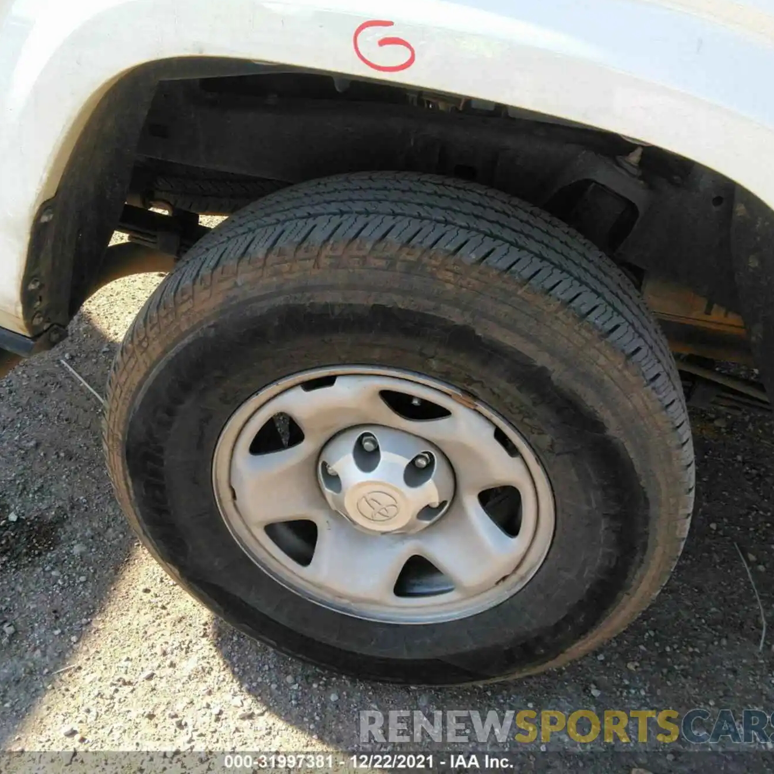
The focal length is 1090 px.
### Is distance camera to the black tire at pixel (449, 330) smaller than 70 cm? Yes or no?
No

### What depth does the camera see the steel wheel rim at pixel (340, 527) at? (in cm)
It's 149.3 cm away.

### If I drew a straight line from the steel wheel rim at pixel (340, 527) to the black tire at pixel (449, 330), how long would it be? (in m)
Around 0.381 m.

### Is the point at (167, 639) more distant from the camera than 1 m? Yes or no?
Yes

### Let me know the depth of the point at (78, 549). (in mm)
Its depth is about 1749 mm.

